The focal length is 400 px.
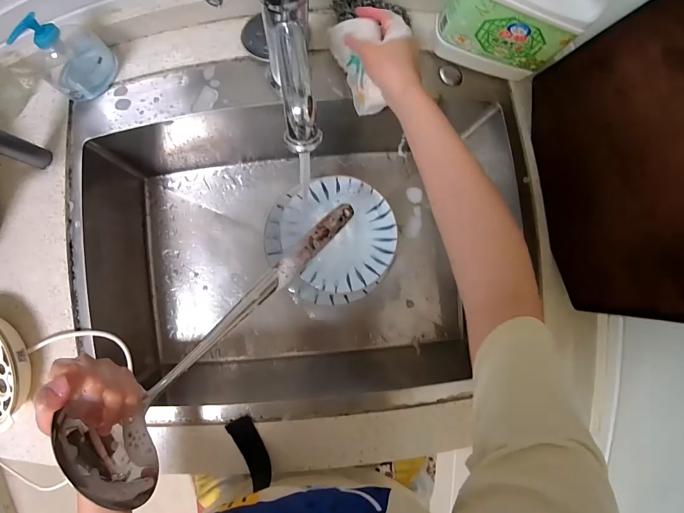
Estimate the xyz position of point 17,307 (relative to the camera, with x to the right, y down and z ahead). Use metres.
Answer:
(-0.435, 0.058, 0.396)

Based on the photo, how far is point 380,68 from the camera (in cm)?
35.9

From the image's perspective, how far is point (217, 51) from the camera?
1.453 ft

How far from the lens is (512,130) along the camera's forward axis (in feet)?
1.598

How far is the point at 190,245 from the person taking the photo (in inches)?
24.77

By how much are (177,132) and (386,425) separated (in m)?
0.568

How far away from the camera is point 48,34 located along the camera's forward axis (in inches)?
11.66

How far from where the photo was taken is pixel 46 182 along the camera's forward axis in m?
0.412

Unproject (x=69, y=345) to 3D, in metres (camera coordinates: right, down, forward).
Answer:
(-0.348, 0.107, 0.409)

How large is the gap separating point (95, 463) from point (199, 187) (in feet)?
1.650

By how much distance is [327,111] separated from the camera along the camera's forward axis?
67.0 centimetres

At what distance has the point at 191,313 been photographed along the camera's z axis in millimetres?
635

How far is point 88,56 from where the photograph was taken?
1.305 ft

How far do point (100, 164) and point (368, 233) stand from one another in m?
0.404

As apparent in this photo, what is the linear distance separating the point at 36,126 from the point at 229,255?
1.250 feet

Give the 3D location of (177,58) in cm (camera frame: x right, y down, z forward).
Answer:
(-20.3, -26.7, 43.8)

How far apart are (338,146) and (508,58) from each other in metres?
0.339
